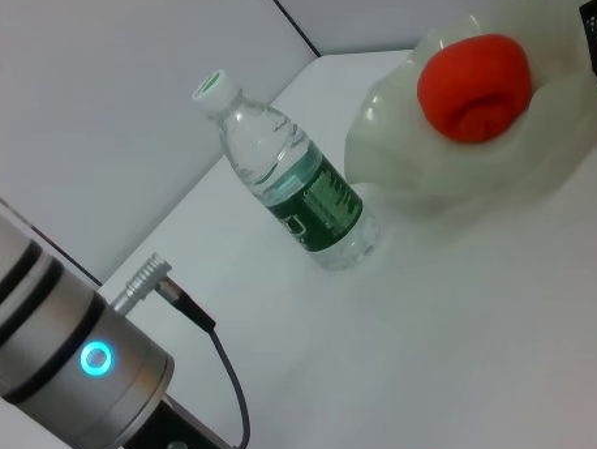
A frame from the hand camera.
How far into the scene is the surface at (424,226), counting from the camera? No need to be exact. ~60 cm
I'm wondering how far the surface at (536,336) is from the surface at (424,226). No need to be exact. ~17 cm
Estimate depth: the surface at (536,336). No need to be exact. ~45 cm
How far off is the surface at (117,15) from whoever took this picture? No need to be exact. ~92 cm
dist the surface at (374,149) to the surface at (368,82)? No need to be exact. ~24 cm
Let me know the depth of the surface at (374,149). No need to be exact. ~64 cm
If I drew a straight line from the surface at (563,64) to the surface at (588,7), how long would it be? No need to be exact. ~17 cm
